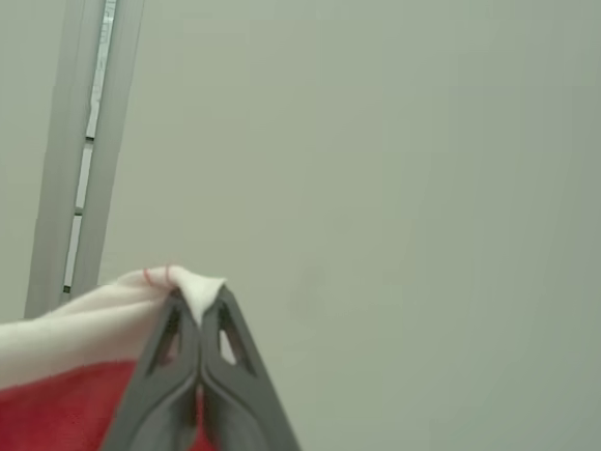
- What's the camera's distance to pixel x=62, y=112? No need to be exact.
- approx. 0.56 m
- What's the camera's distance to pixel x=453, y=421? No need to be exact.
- approx. 0.63 m
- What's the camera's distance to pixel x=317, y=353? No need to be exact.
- approx. 0.61 m
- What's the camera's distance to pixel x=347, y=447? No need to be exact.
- approx. 0.62 m
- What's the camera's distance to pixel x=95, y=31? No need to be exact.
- approx. 0.57 m
